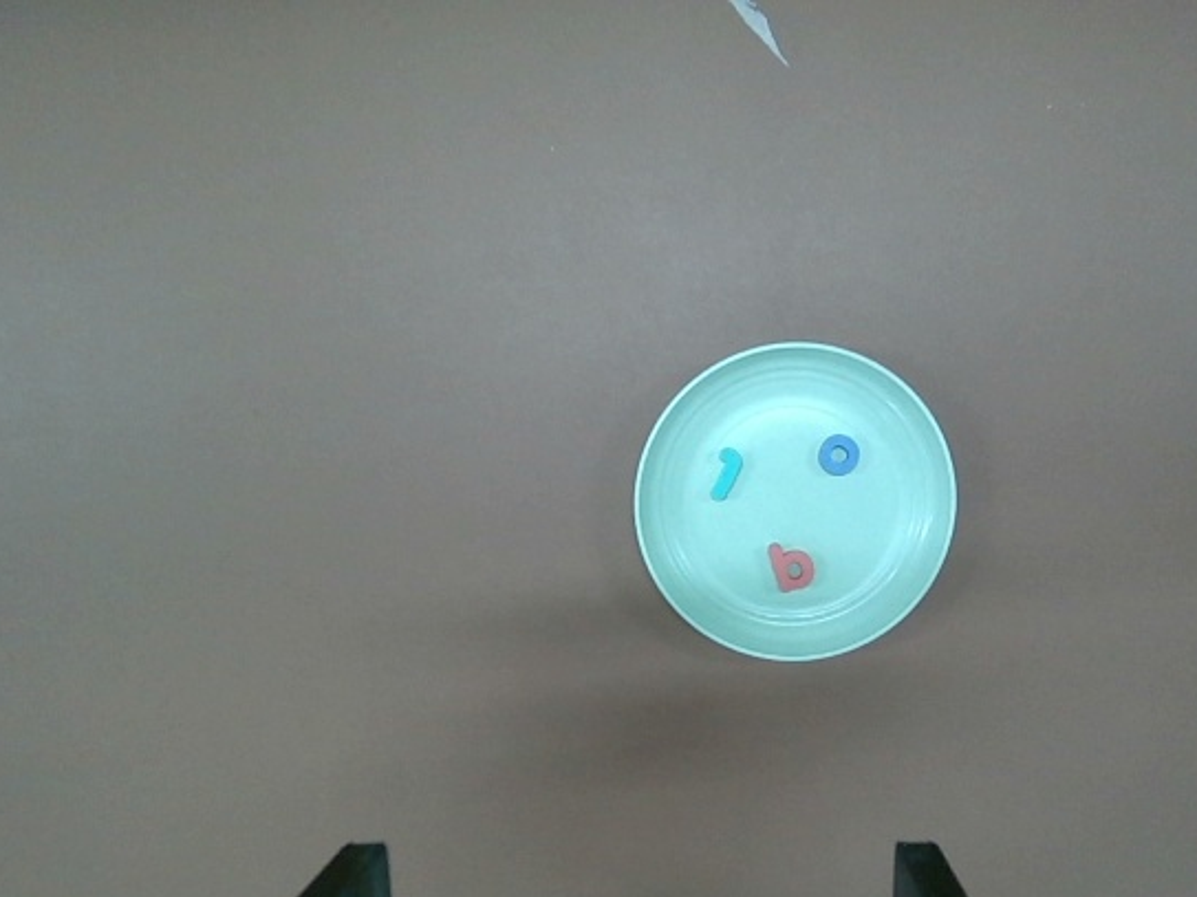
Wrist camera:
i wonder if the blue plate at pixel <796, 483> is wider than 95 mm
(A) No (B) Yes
(B) Yes
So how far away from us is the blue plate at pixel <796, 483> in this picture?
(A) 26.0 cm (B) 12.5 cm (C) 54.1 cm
(C) 54.1 cm
